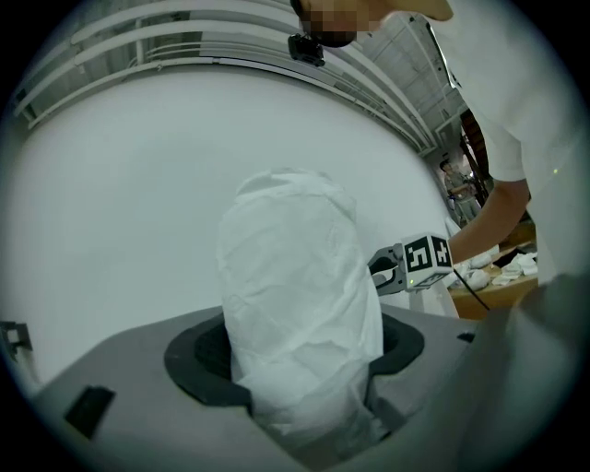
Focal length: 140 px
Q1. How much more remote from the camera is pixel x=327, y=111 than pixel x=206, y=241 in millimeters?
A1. Pixel x=327, y=111 sits 464mm further back.

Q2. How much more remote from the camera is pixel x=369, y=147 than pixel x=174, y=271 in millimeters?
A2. Pixel x=369, y=147 sits 479mm further back.

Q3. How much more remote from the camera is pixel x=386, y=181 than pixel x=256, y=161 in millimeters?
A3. Pixel x=386, y=181 sits 211mm further back.

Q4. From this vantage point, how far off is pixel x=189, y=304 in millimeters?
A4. Maybe 226mm.

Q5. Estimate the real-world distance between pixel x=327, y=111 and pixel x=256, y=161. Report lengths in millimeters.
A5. Best guess: 762mm.

